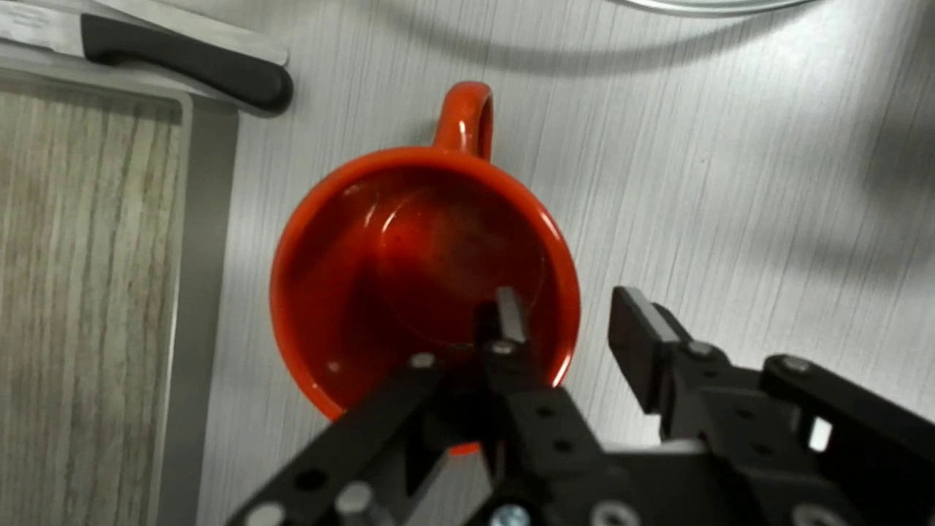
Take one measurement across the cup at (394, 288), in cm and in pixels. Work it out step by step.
Actual size: about 8.9 cm
Opposite edges: (278, 346), (548, 214)
Apparent size = sqrt((548 - 278)^2 + (346 - 214)^2) = 301 px
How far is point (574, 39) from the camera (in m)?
0.214
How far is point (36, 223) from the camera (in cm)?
26.5
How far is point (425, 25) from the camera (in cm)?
22.5
